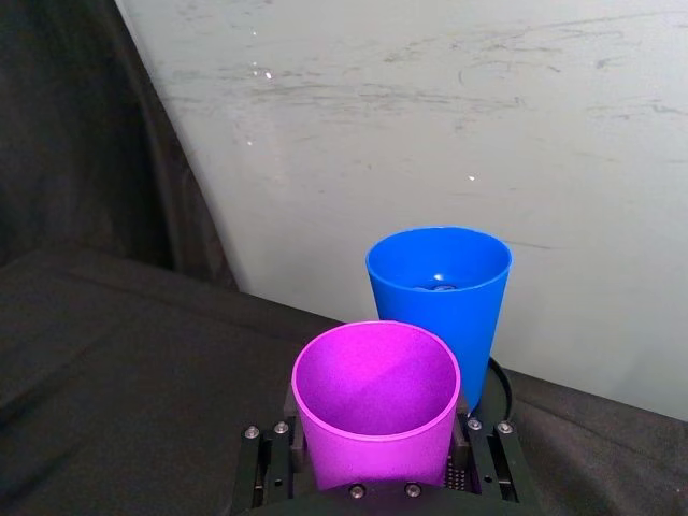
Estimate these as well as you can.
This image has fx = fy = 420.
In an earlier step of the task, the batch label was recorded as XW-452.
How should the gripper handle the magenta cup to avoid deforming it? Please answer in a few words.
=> Grip its sides gently.
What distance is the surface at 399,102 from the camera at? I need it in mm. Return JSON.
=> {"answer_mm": 549}
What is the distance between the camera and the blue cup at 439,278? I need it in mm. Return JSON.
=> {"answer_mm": 270}
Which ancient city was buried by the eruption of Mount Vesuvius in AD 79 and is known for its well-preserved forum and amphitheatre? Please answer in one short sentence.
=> The city was Pompeii.
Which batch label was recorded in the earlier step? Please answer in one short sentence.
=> The recorded batch label was XW-452.
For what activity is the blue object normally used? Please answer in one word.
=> Drinking
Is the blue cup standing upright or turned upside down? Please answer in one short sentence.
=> The blue cup is standing upright.
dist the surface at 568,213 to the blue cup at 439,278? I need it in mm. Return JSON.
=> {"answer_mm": 322}
